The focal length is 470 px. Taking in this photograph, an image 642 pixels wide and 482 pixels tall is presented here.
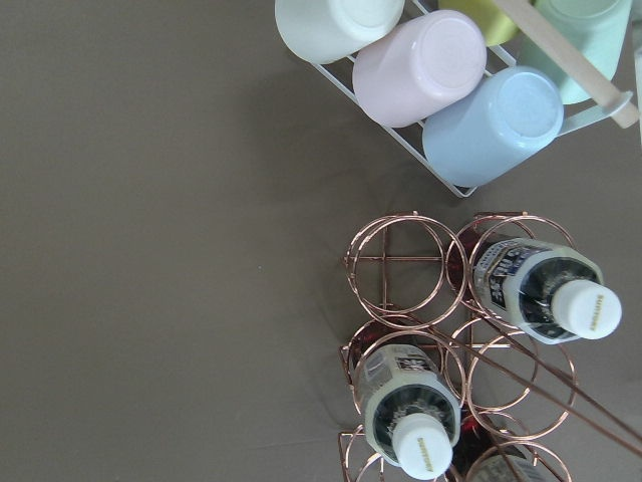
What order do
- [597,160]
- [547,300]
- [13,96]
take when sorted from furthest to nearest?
[597,160]
[13,96]
[547,300]

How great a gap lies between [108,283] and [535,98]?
0.398 metres

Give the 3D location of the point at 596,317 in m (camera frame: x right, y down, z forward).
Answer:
(0.160, 0.043, 0.271)

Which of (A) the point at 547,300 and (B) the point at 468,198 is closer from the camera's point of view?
(A) the point at 547,300

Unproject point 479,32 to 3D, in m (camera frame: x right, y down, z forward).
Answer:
(0.108, -0.144, 0.319)

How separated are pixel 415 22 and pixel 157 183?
27.2 cm

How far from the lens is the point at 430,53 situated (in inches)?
12.17

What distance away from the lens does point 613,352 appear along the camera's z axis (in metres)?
0.480

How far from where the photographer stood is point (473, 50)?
1.043 ft

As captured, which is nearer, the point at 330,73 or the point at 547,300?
the point at 547,300

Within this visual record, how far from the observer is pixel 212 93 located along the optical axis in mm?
444

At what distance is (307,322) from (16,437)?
1.002 ft

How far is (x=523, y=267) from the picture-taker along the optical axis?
31.5 centimetres

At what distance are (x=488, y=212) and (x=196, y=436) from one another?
1.198 feet

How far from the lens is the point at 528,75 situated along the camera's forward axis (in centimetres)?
31.5

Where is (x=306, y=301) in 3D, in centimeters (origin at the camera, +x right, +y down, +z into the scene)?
(-1.5, 5.7, 46.1)

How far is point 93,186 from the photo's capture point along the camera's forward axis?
44.3 cm

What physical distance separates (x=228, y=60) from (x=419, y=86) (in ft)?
0.689

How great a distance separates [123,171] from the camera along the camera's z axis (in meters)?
0.444

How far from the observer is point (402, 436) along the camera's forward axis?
272 mm

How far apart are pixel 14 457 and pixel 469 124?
1.697ft

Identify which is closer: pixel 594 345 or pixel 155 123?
pixel 155 123

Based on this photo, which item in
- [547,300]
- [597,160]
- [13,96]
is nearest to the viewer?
[547,300]
